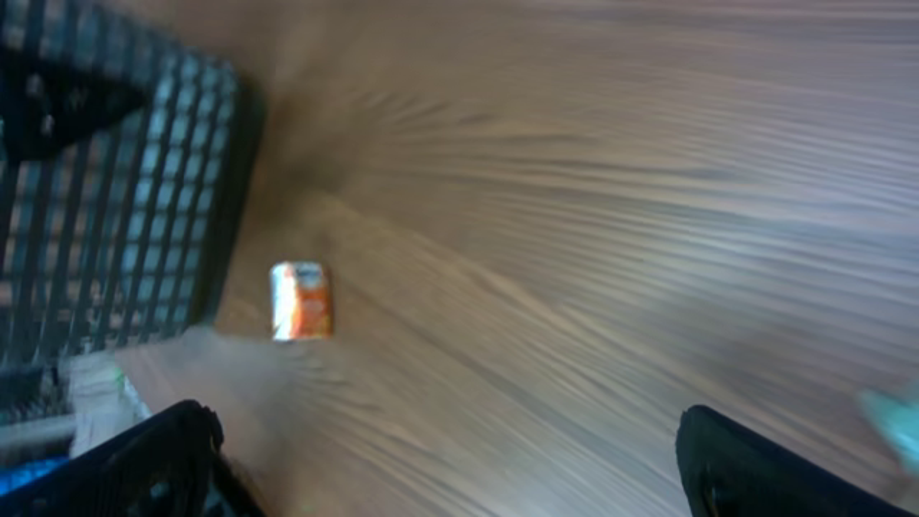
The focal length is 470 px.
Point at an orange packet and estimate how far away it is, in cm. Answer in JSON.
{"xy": [302, 296], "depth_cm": 44.7}
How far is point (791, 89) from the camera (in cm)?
26.8
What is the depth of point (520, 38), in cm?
37.3
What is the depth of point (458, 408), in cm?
38.5
